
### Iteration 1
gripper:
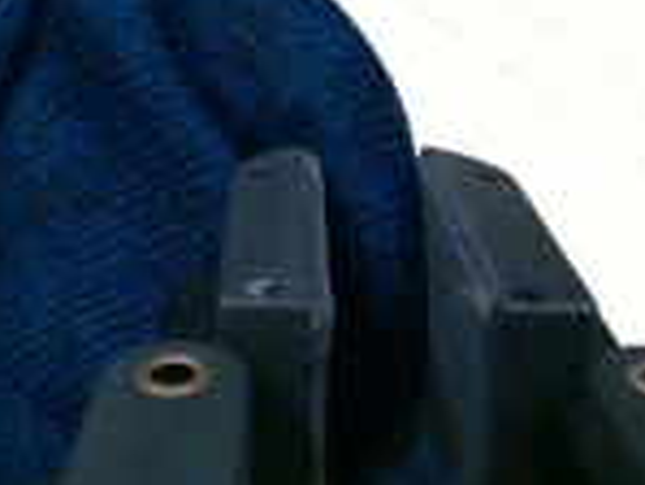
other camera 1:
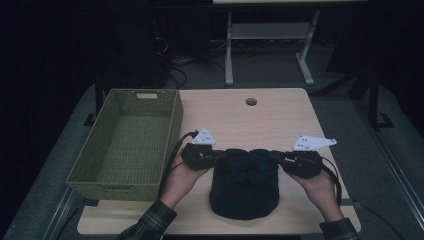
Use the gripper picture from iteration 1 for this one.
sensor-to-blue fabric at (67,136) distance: 10.1cm

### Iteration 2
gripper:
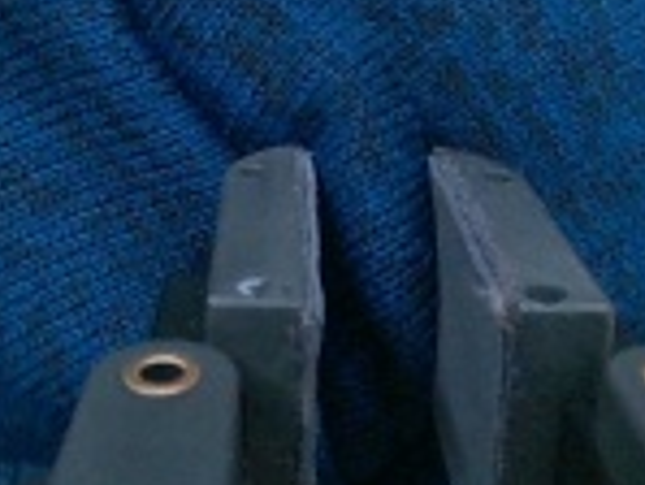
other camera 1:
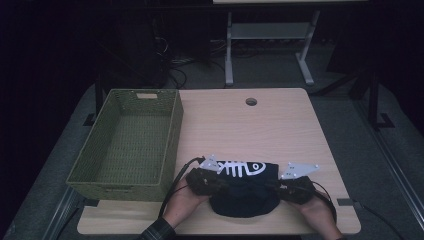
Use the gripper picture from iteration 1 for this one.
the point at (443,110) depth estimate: 27.4cm
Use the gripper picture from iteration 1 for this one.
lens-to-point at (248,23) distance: 9.9cm
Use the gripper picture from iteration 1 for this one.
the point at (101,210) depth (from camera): 9.8cm
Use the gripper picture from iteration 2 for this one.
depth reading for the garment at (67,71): 9.7cm
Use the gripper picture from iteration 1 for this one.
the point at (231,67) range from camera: 10.0cm
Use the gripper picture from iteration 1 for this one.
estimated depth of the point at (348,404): 9.4cm
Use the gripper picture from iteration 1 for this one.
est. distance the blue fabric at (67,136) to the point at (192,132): 1.5cm
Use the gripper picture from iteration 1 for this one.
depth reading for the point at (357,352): 9.4cm
